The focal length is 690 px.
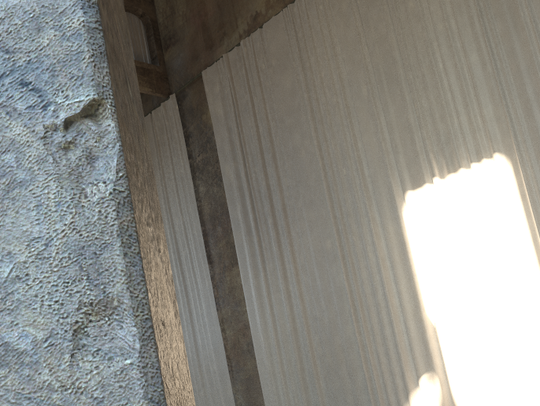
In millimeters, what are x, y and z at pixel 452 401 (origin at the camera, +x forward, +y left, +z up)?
(10279, -2802, -3035)

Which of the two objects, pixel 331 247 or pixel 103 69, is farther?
pixel 331 247

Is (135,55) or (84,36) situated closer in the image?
(84,36)

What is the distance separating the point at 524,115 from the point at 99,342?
32.3 ft

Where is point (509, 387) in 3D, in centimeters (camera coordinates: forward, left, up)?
(959, -344, -263)

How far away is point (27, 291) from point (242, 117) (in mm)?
13275

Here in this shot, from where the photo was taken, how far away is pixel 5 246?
36.3 inches

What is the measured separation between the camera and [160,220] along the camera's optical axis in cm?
122

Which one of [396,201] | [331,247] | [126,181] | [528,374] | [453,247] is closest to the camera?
[126,181]

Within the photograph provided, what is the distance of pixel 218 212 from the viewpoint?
14670 mm

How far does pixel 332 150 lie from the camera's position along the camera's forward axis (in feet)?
40.4

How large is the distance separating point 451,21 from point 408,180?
2.45 m

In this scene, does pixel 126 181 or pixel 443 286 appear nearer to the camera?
pixel 126 181

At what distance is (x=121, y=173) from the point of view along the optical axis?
0.96m

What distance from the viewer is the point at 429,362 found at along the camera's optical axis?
10539 millimetres

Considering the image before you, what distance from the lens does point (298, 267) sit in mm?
12722

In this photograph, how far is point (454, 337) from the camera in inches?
405

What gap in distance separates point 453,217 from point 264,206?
4148 mm

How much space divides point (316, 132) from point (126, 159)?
38.5 feet

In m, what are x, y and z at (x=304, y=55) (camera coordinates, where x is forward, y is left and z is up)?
(12.94, -0.63, 2.64)

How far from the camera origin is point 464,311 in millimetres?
10260

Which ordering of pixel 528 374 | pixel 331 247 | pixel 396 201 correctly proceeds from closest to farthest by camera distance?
pixel 528 374 < pixel 396 201 < pixel 331 247

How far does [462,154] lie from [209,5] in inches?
283
